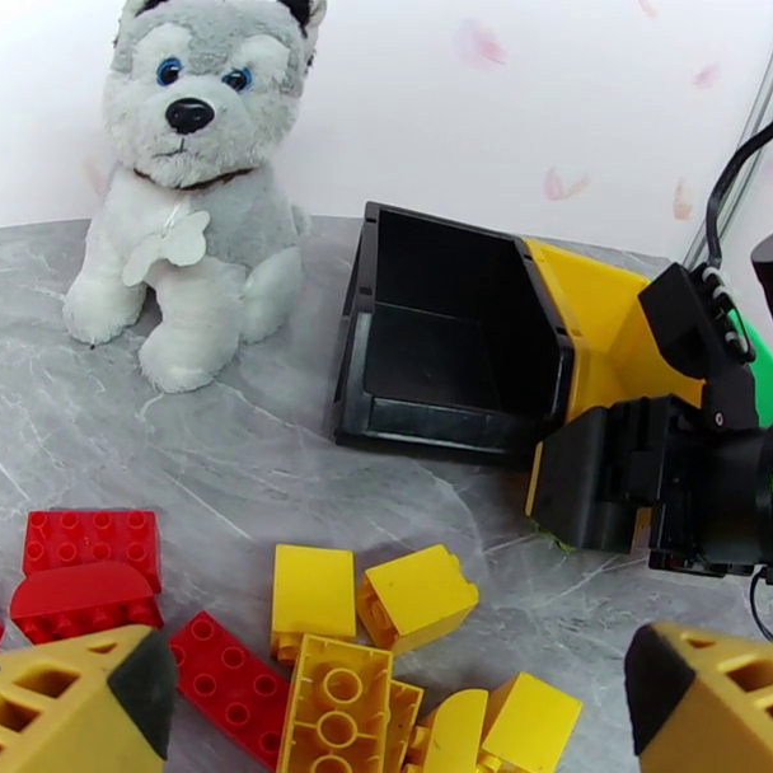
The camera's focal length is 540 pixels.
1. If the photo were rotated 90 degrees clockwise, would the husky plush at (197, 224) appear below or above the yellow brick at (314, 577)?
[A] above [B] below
A
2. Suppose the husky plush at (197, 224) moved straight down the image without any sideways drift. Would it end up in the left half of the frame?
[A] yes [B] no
A
